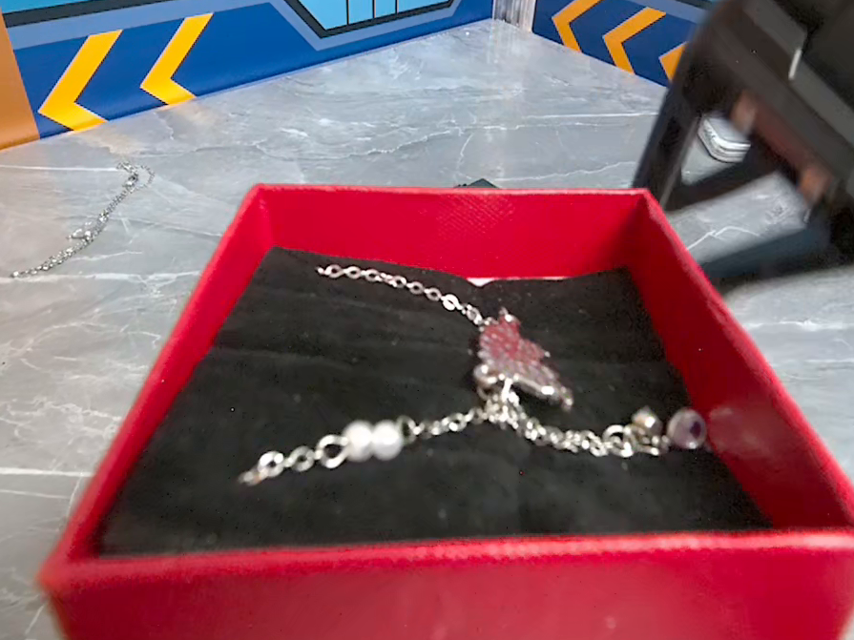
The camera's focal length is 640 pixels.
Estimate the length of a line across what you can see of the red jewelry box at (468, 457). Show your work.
True size ≈ 7.6 cm
Endpoints: (91, 481), (816, 435)
Size in pixels = √((816 - 91)² + (481 - 435)²) = 726 px
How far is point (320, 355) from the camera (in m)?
0.098
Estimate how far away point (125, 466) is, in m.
0.071
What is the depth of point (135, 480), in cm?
7.2
